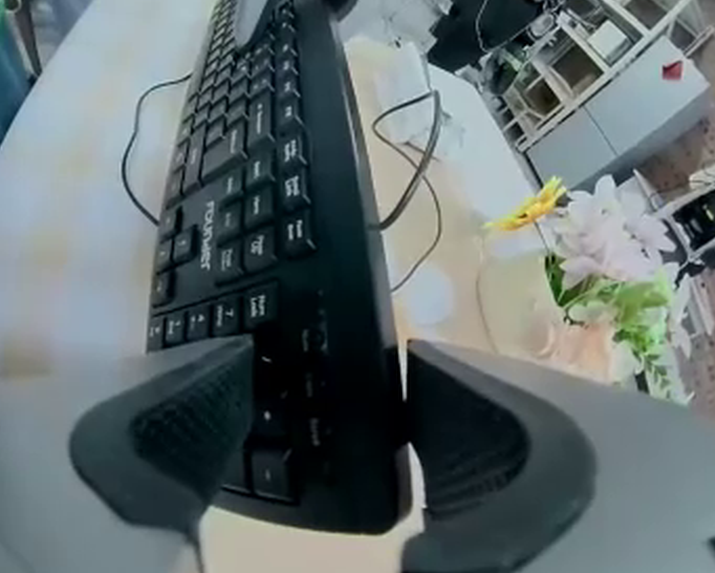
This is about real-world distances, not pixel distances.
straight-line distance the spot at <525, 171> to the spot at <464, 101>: 239.8 centimeters
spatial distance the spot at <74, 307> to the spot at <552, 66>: 397.8 centimeters
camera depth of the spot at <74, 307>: 15.4 centimeters
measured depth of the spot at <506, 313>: 30.8 centimeters
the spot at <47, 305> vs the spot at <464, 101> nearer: The spot at <47, 305>
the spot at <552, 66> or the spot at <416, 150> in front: The spot at <416, 150>
